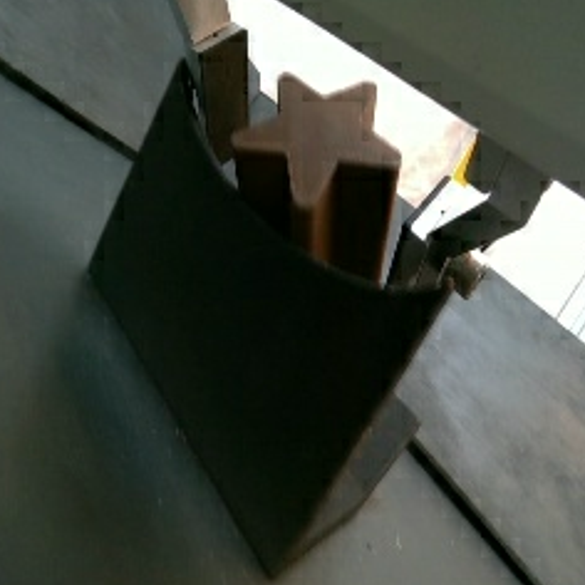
Find the distance between pixel (x=554, y=477) and the camera. Use millimetres. Format: JSON
=> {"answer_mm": 298}
Find the distance between pixel (x=583, y=444) and the camera. Use millimetres. Format: JSON
=> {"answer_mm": 315}
Find the distance between pixel (x=87, y=209) and the camera. Use millimetres. Format: JSON
=> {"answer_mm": 207}
Find the distance between pixel (x=125, y=120) and the camera. Use millimetres. Format: JSON
=> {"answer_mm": 369}
Find the distance between pixel (x=370, y=571) and the camera. Use millimetres. Format: JSON
=> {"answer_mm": 140}
Find the distance between pixel (x=444, y=420) and the camera. Use millimetres. Format: JSON
=> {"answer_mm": 315}
Give me the range from the camera to pixel (x=514, y=566). Use millimetres. Format: JSON
=> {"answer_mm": 264}
